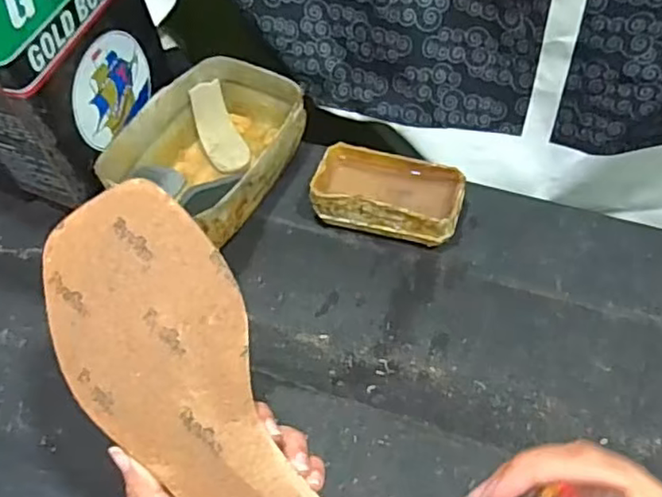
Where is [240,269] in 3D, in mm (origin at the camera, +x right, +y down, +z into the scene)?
(-83, 19, 580)

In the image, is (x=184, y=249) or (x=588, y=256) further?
(x=588, y=256)

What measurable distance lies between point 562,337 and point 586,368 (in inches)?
1.18

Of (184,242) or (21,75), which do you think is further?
(21,75)

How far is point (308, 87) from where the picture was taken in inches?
27.91

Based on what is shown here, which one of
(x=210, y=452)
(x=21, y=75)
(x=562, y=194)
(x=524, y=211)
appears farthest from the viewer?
(x=562, y=194)

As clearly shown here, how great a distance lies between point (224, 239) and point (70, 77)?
17.6 cm

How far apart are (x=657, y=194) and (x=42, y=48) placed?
64.7 cm

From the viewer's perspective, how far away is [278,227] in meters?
0.582

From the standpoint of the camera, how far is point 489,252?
1.777 ft

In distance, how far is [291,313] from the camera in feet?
1.854

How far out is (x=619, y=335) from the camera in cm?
50.0

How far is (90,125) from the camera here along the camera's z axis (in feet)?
1.780

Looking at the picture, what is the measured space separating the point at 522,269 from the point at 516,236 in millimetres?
33

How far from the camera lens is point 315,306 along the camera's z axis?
1.849 feet

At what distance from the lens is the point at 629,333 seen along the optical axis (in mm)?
500

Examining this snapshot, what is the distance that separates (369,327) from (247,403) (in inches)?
10.11

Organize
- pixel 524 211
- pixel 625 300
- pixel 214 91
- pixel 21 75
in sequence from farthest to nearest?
pixel 214 91 → pixel 524 211 → pixel 625 300 → pixel 21 75

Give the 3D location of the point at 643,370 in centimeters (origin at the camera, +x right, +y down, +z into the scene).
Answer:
(24.5, 9.5, 49.1)

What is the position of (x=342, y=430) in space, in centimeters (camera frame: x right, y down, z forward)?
(0.8, 13.4, 46.4)

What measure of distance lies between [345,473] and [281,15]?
1.494ft

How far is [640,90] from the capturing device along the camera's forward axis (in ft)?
1.933

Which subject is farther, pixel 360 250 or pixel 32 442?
pixel 360 250
